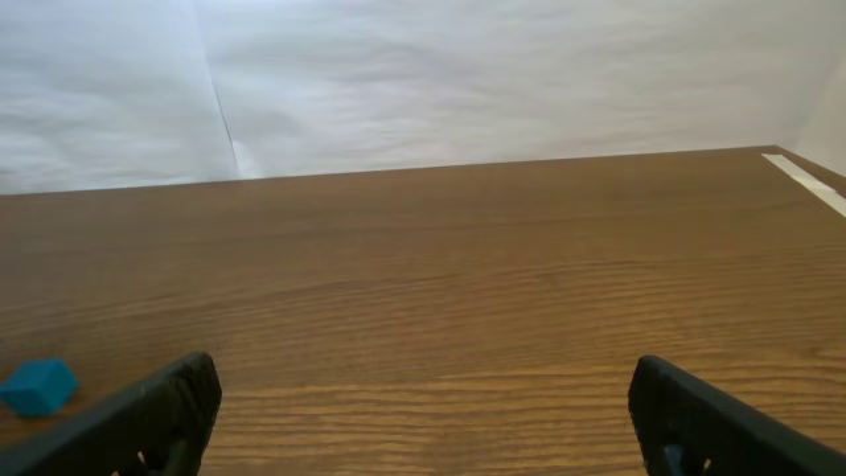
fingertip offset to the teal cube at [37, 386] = Left: 26.2 cm / down: 14.9 cm / forward: 13.1 cm.
